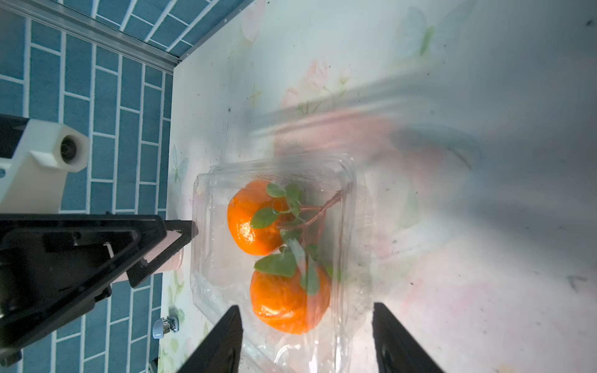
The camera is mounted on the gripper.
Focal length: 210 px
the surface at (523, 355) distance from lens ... 10.8 centimeters
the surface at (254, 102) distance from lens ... 27.6 centimeters
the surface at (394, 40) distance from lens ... 15.8 centimeters
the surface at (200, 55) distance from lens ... 40.3 centimeters
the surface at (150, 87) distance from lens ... 50.7 centimeters
